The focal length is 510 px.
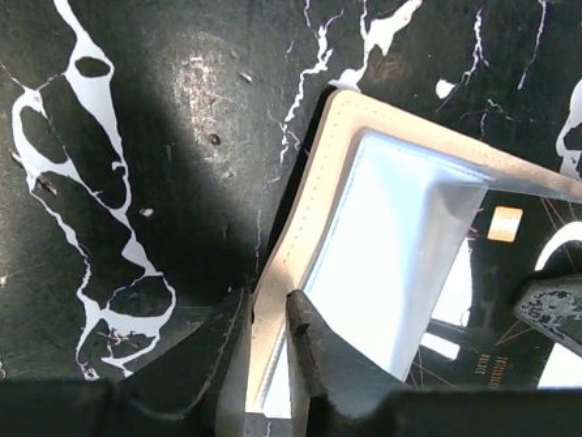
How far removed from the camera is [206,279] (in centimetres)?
14.4

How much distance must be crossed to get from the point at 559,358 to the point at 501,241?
5.5 centimetres

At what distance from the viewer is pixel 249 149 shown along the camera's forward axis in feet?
0.447

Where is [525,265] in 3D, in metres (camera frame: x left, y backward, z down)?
(-0.075, -0.164, 0.015)

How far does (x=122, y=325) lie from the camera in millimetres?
140

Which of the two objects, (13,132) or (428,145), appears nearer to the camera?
(13,132)

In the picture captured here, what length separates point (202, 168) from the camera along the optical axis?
13.3cm

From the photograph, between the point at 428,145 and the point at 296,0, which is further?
the point at 428,145

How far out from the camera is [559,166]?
178 millimetres

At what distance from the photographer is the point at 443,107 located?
15.3 cm

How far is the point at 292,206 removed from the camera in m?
0.146

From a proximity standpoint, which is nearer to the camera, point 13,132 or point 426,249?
point 13,132

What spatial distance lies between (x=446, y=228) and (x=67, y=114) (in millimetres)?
114

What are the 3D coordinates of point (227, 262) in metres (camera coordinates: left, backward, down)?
(0.018, -0.145, 0.013)

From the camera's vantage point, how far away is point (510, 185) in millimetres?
163

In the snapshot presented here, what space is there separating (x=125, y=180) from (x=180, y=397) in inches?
2.80

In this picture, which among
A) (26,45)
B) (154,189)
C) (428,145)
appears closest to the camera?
(26,45)

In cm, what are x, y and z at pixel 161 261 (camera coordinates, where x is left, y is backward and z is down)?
(3.6, -13.8, 1.2)

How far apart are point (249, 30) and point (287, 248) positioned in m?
0.060

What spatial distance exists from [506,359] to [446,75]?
98 millimetres

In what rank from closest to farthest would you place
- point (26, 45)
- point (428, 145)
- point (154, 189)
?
point (26, 45)
point (154, 189)
point (428, 145)

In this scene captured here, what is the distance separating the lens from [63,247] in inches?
4.99
